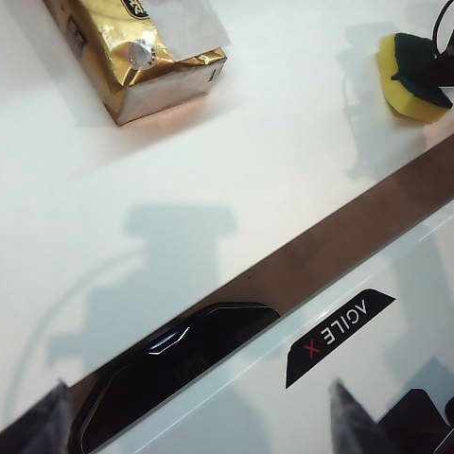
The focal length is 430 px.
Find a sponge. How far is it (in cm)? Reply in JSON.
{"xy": [405, 54], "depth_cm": 49.5}
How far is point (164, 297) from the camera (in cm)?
35.3
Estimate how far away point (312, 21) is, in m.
0.49
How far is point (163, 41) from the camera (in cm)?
33.9
